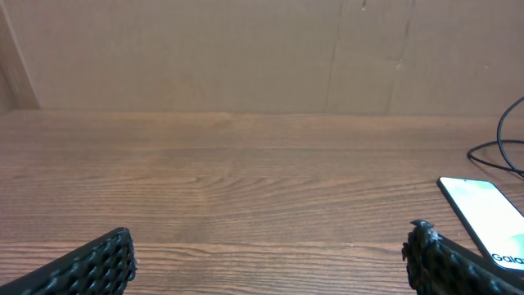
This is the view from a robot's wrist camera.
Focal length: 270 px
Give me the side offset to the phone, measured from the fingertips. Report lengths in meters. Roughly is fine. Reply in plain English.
To line the gripper up with the phone, it needs to move 0.29 m to the right.

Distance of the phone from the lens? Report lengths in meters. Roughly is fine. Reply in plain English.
In this image, the depth of the phone is roughly 0.33 m.

